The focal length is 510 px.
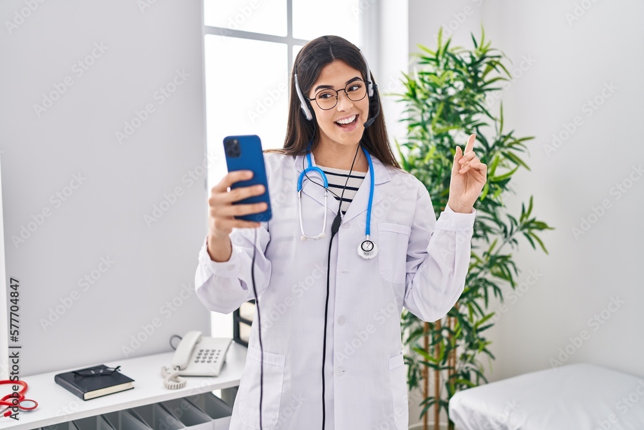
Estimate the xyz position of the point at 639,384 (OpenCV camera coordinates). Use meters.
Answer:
(1.22, 0.65, 1.96)

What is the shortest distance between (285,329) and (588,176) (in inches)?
69.0

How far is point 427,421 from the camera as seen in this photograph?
2828mm

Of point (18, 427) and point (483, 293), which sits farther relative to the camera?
point (483, 293)

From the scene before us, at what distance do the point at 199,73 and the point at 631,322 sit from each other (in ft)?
6.85

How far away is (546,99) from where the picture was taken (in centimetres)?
247

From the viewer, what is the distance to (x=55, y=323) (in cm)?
188

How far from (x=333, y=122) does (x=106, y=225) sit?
3.79 ft

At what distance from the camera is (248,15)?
7.82ft

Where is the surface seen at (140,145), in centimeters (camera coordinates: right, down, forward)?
(-71, -27, 201)

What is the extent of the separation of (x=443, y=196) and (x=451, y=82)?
0.56m

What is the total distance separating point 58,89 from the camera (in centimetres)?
185

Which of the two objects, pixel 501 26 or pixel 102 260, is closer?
pixel 102 260

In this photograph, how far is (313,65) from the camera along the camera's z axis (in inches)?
49.1

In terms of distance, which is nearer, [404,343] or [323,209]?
[323,209]

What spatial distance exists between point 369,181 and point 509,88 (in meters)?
1.72

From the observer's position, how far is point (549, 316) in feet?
8.17

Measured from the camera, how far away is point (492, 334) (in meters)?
2.81

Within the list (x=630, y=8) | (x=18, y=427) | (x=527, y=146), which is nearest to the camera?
(x=18, y=427)

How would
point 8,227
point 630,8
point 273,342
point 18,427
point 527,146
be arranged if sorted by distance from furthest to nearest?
1. point 527,146
2. point 630,8
3. point 8,227
4. point 18,427
5. point 273,342

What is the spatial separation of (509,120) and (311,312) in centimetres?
195

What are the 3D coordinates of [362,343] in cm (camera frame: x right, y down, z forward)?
(9, 30, 119)

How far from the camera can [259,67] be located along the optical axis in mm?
2443
